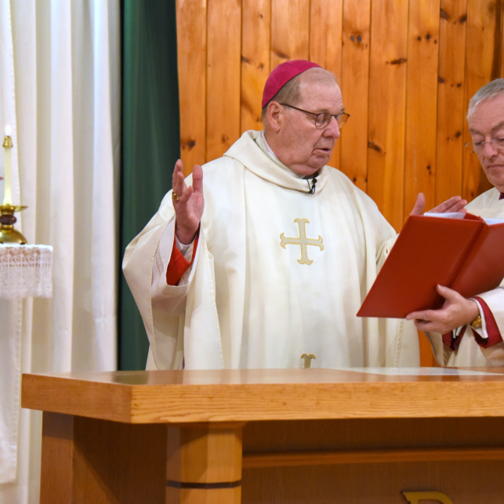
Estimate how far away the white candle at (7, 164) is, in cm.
563.3
